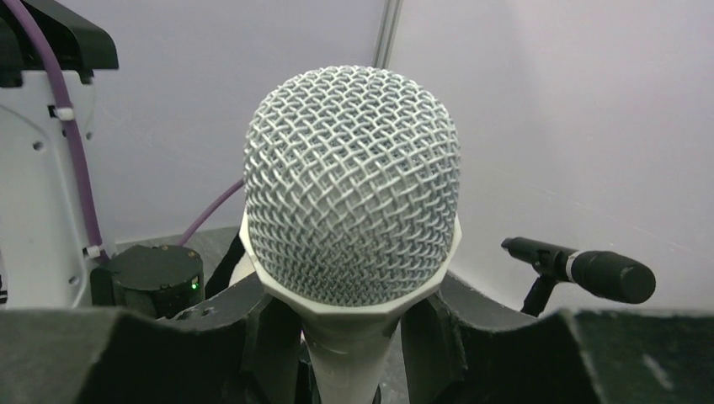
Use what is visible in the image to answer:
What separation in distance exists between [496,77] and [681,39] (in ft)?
0.881

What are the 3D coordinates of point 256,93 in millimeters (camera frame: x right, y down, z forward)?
(-207, -231, 759)

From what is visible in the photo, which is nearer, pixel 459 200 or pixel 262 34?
pixel 262 34

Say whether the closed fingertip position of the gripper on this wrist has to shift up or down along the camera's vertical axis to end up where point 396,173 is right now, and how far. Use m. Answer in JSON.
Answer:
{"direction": "up", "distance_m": 0.022}

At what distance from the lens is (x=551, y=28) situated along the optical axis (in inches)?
24.31

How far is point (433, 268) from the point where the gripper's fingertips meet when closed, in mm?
70

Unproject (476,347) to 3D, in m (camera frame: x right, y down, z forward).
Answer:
(0.016, 0.019, 0.049)

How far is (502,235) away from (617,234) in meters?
0.194

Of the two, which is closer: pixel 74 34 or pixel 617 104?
pixel 74 34

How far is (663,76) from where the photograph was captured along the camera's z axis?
0.517m

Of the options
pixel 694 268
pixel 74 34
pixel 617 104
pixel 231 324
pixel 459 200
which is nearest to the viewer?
pixel 231 324

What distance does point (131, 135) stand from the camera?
65.0 centimetres

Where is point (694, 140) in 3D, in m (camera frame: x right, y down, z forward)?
(0.469, -0.087, 0.500)

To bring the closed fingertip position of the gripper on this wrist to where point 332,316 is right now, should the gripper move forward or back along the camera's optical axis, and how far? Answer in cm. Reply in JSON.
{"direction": "back", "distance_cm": 6.9}

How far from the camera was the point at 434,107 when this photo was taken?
0.076 meters

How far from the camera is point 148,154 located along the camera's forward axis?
68.1 cm

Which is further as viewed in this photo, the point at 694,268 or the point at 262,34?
the point at 262,34

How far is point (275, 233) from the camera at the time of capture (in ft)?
0.241

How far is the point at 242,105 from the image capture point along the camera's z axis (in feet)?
2.465

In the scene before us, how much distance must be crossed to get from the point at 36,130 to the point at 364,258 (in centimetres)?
23.5

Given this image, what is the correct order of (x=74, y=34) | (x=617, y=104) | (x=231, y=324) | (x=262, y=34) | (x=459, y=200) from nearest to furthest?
1. (x=231, y=324)
2. (x=74, y=34)
3. (x=617, y=104)
4. (x=262, y=34)
5. (x=459, y=200)

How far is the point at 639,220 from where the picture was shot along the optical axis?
1.818ft

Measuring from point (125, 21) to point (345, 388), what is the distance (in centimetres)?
67.7

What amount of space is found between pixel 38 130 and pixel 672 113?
0.710 metres

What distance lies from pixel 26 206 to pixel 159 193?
54.4 cm

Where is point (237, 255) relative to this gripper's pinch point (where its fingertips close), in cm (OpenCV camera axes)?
(-20.3, 7.4, 48.0)

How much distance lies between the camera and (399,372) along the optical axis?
507mm
